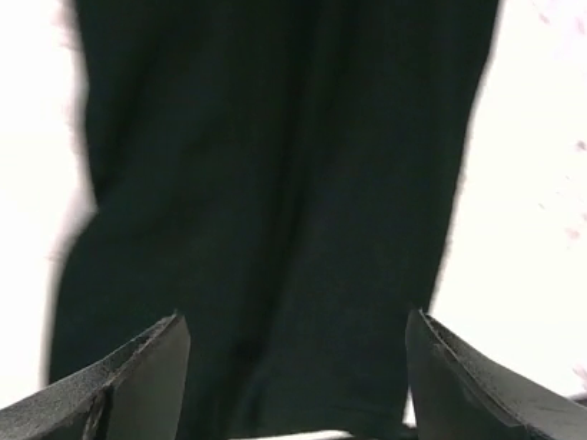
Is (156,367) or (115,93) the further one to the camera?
(115,93)

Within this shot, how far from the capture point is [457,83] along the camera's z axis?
0.35 meters

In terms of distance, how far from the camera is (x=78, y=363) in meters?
0.33

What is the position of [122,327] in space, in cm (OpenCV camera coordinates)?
(-10.1, 6.3, 32.8)

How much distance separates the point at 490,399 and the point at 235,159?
0.815ft

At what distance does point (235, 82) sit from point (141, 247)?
105mm

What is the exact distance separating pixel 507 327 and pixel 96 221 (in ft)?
1.06

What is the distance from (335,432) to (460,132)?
236 millimetres

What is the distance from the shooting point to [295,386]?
38.4 centimetres

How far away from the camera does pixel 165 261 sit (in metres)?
0.33

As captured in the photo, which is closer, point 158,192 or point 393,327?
point 158,192

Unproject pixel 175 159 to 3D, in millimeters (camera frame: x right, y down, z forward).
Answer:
(-64, -32, 308)

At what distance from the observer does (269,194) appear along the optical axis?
13.11 inches

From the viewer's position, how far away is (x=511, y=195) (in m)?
0.40

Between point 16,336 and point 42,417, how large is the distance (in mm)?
264

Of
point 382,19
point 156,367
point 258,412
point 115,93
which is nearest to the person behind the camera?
point 156,367

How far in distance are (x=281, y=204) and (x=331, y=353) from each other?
117mm

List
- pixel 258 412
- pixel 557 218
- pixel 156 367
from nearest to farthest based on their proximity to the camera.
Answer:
pixel 156 367, pixel 258 412, pixel 557 218

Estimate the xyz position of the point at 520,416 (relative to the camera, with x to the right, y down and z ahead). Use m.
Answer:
(0.033, 0.029, 0.080)

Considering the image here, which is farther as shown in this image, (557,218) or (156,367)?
(557,218)

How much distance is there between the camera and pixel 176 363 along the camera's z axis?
0.447 feet

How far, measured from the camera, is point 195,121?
305 millimetres

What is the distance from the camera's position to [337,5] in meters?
0.31
